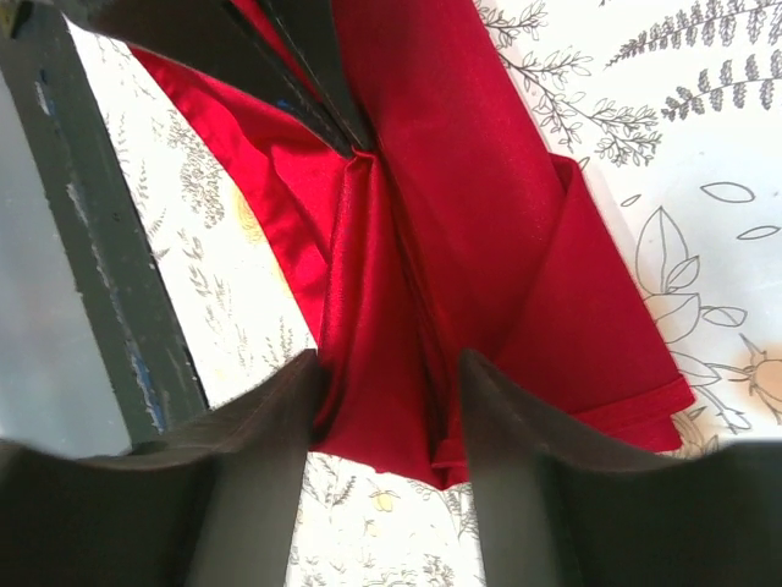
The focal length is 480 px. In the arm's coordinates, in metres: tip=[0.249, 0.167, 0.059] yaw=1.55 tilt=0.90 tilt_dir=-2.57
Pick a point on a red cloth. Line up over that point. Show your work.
Red cloth: at (441, 243)
Going straight down, the gripper lands at: (447, 335)
Gap right in the image ≈ -0.004 m
Gap up in the image ≈ 0.034 m
Image right, in the arm's axes = (cos(yaw), sin(yaw)) = (cos(1.55), sin(1.55)) = (0.021, 1.000)
Image up, in the arm's axes = (-sin(yaw), cos(yaw)) = (-1.000, 0.021)
Move = gap right × image right + gap up × image up = -0.004 × (0.021, 1.000) + 0.034 × (-1.000, 0.021) = (-0.034, -0.003) m
New position = tip + move = (0.249, 0.167) + (-0.034, -0.003) = (0.215, 0.164) m
Distance to move = √((-0.034)² + (-0.003)²) = 0.034 m
Lined up to begin with (within 0.02 m)? 0.034 ≥ 0.02, so no
